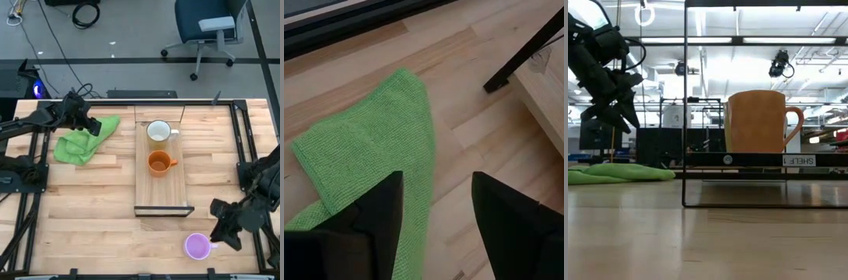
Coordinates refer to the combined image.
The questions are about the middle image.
Camera-to-green cloth at (x=370, y=159) range?
Answer: The camera is 0.190 m from the green cloth at (x=370, y=159).
Relative to my gripper, is the green cloth at (x=370, y=159) on the left or the right?
Answer: Left for the green cloth at (x=370, y=159).
